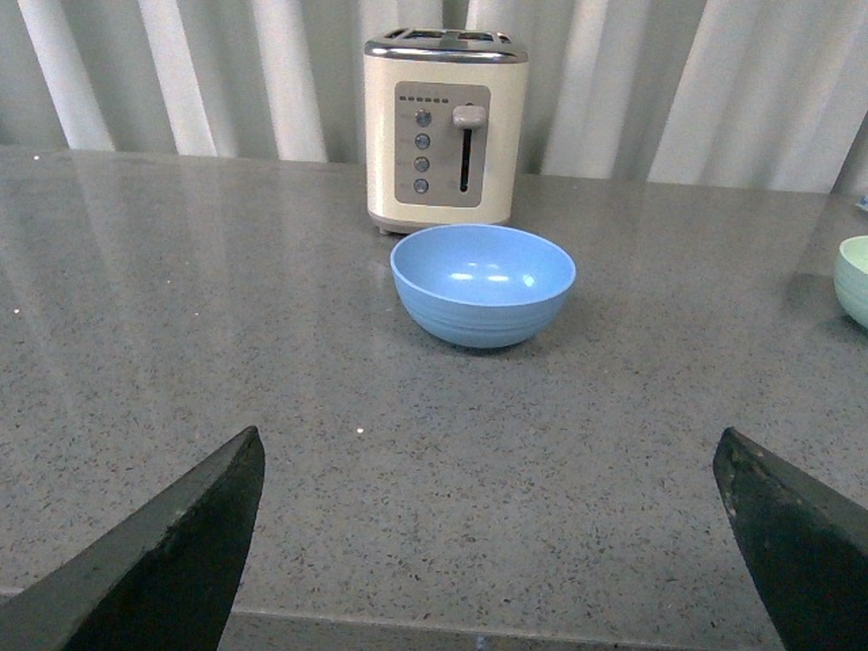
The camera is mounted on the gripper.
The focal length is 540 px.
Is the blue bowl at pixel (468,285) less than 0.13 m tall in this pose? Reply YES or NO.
YES
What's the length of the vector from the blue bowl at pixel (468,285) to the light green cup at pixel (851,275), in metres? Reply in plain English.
Best guess: 0.304 m.
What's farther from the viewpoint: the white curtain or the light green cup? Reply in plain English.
That would be the white curtain.
